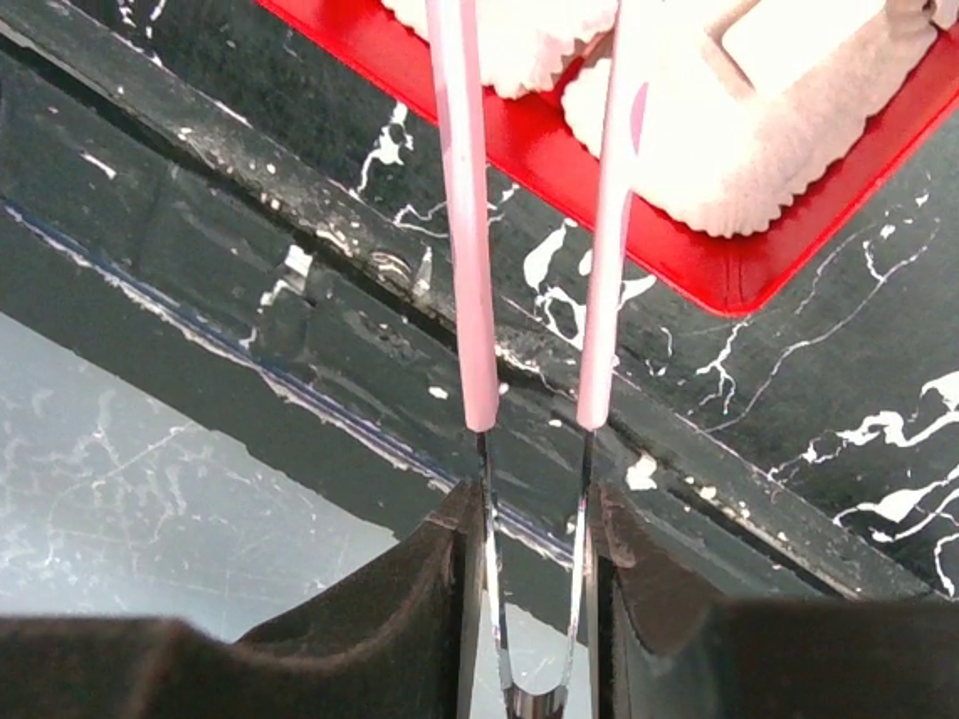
The pink tweezers, left or right of the fingertips, and how much in mm?
9 millimeters left.

The red box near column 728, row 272, left or right of the fingertips, and how much in mm?
54 millimeters right.

Distance from the jaw tips to the red box along the approach axis in mm?
83 millimeters.

Measured only along the gripper's pointing direction, how far away from the fingertips is the pink tweezers in mm?
16 millimeters.

